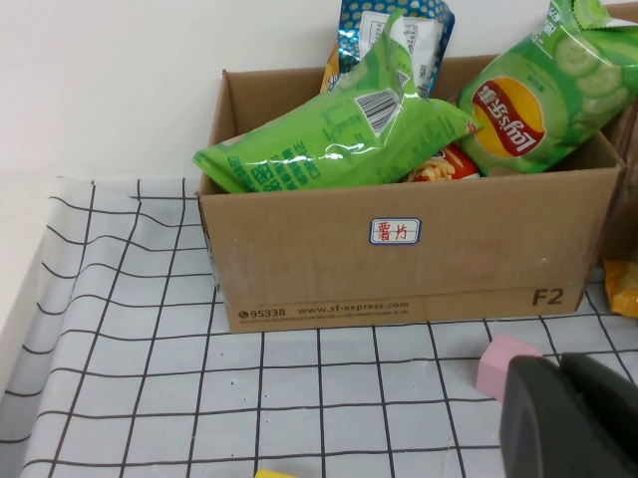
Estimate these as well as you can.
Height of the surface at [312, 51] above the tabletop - 156 millimeters.
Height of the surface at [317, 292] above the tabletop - 48 millimeters.
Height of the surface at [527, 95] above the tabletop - 181 millimeters.
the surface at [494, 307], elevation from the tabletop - 16 millimeters.
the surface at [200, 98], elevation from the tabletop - 115 millimeters.
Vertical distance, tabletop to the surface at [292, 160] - 160 millimeters.
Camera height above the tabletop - 403 millimeters.
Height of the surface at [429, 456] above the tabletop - 0 millimeters.
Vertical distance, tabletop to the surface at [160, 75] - 141 millimeters.
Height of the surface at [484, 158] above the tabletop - 120 millimeters.
